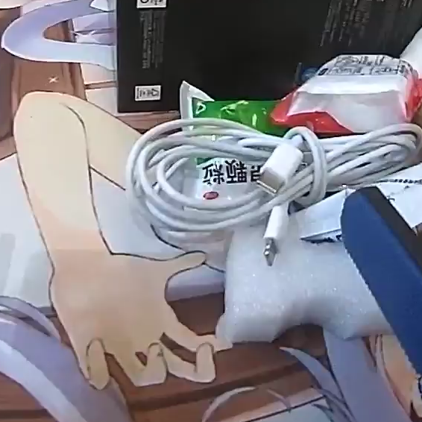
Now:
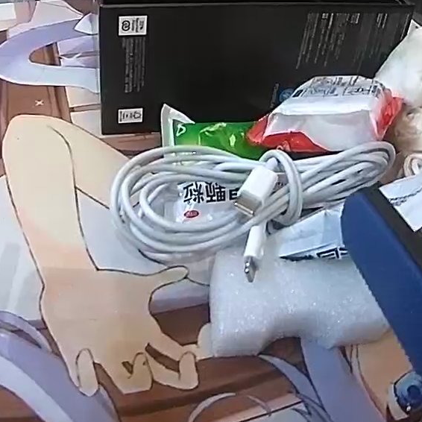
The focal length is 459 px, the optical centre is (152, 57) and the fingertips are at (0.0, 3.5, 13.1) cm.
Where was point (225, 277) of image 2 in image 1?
[242, 259]
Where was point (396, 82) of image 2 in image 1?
out of view
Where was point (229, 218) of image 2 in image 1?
[250, 197]
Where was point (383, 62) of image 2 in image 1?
[409, 42]
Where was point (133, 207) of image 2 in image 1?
[150, 183]
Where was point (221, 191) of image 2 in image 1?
[242, 171]
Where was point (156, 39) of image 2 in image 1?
[175, 15]
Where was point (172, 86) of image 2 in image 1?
[192, 62]
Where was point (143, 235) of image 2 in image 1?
[160, 212]
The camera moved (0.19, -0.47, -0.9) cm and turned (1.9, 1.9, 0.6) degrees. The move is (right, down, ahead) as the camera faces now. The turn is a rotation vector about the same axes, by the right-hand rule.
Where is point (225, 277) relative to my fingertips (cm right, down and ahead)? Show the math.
Match in image 1: (242, 259)
Lens distortion: too large to triangulate
Depth ≈ 14.1 cm
Right of the camera ≈ 2.5 cm
Down from the camera ≈ 7.4 cm
From the fingertips = (right, down, depth) - fingertips = (2.5, 7.4, 14.1) - (0.0, 3.5, 13.1) = (2.5, 3.9, 1.0) cm
Between the fingers? no
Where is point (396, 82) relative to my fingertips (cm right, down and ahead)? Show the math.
Match in image 1: out of view, so can't triangulate
Depth ≈ 22.0 cm
Right of the camera ≈ 13.0 cm
Down from the camera ≈ 1.3 cm
From the fingertips = (right, down, depth) - fingertips = (13.0, 1.3, 22.0) - (0.0, 3.5, 13.1) = (13.0, -2.2, 8.9) cm
Between the fingers? no
